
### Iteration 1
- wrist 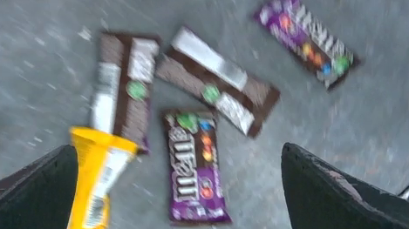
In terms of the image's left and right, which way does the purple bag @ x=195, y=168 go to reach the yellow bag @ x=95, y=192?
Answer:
left

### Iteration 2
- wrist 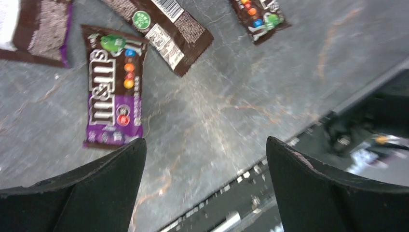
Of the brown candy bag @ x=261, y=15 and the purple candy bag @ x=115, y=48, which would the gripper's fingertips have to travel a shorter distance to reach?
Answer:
the purple candy bag
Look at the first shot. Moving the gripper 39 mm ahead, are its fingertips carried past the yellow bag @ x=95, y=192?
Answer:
no
